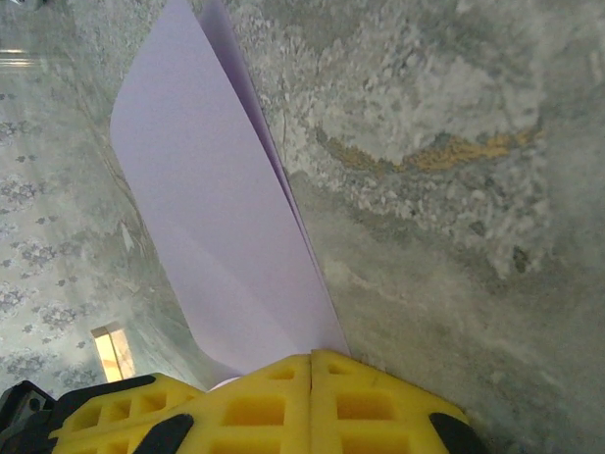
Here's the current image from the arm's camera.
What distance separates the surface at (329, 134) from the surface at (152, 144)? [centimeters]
It's about 8.8 cm.
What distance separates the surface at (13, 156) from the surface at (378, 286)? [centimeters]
It's about 80.3 cm.
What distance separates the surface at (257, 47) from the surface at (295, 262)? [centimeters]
It's about 4.9 cm.
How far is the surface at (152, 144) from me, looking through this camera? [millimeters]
137 mm from the camera.
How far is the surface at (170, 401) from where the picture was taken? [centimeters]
The surface at (170, 401) sits about 15.5 cm away.
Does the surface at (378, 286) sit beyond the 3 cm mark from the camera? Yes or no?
Yes
